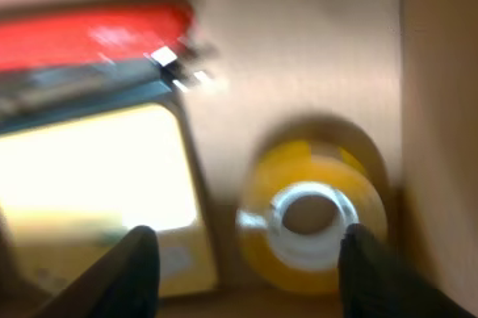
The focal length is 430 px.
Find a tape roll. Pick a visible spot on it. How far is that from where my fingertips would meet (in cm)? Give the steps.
Where the fingertips would meet: at (243, 259), depth ≈ 9.5 cm
Tape roll: at (305, 170), depth ≈ 15.6 cm
Ahead = object depth - fingertip depth = 15.6 - 9.5 = 6.1 cm
Right of the fingertips ≈ 2.2 cm
Down from the fingertips ≈ -1.0 cm
Distance = √(ahead² + right² + down²) = √(6.1² + 2.2² + (-1.0)²) = 6.6 cm
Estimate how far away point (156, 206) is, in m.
0.166
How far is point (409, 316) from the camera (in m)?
0.059
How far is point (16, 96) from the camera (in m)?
0.161
